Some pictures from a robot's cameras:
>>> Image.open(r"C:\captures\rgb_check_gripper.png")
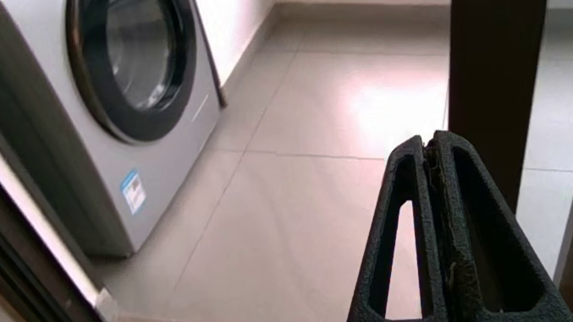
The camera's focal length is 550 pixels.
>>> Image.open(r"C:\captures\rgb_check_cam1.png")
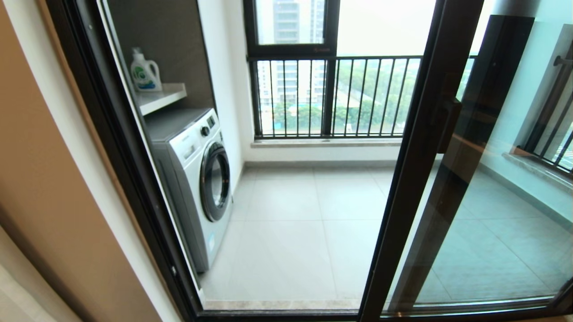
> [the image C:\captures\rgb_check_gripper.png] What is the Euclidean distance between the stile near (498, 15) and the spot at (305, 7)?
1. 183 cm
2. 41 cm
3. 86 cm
1.
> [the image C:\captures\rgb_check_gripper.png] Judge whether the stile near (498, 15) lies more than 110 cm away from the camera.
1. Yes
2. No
2.
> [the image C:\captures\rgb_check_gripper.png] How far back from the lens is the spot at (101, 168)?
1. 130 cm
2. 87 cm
1.
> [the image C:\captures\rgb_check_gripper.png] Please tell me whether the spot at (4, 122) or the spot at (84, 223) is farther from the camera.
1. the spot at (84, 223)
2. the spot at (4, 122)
1.
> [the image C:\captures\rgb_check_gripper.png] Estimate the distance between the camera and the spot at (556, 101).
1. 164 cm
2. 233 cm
1.
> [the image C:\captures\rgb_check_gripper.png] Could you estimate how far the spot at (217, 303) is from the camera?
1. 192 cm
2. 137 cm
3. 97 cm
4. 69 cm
2.
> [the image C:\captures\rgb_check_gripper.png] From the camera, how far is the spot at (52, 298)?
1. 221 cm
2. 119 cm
2.
